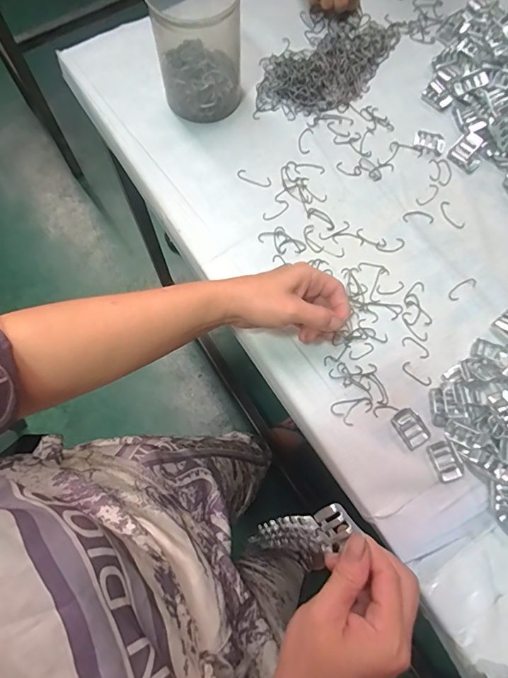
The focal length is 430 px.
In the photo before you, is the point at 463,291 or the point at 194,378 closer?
the point at 463,291

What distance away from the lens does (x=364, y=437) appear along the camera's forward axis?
0.431 m

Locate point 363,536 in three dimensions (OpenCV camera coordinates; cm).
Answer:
(7.2, 13.0, 28.0)

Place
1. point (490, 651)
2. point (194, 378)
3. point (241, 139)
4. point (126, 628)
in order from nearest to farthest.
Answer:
point (126, 628) < point (490, 651) < point (241, 139) < point (194, 378)

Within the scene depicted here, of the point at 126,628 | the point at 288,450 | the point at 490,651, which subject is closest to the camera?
the point at 126,628

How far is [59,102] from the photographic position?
1421 millimetres

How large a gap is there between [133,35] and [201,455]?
1.922ft

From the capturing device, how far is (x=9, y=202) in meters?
1.529

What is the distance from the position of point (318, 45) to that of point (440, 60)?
16.7cm

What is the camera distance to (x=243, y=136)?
549 mm

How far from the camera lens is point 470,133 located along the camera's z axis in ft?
1.750

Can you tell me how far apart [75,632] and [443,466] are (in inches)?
13.79

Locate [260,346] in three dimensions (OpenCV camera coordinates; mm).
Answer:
(7, 8, 462)

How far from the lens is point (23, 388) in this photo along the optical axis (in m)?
0.336

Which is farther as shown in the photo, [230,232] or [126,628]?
[230,232]

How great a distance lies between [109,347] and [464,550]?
0.371m

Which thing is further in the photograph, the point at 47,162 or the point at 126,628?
the point at 47,162

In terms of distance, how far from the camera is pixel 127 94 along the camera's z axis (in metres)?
0.566

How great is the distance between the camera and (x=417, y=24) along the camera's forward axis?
2.021ft

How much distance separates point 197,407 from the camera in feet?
4.048

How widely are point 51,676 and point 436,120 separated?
0.657m

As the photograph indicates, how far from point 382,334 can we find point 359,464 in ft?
0.464

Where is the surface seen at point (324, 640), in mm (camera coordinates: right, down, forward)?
(42, 180, 254)
